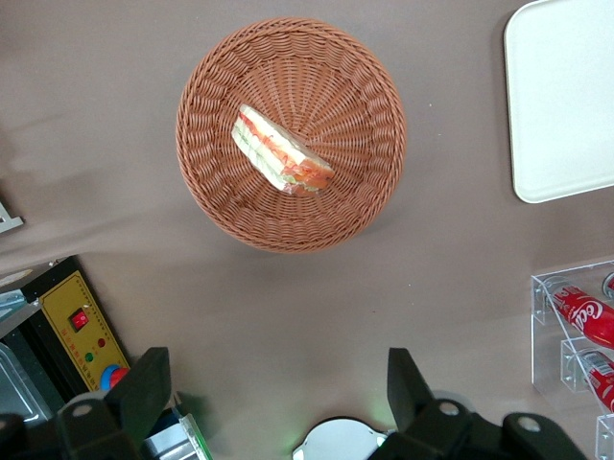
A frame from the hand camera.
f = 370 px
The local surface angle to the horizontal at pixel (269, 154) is 51 deg.
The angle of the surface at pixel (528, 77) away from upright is 90 deg.
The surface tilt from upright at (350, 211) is 30 deg.
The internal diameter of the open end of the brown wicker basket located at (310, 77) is 27.4 cm.
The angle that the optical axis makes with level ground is 72 deg.
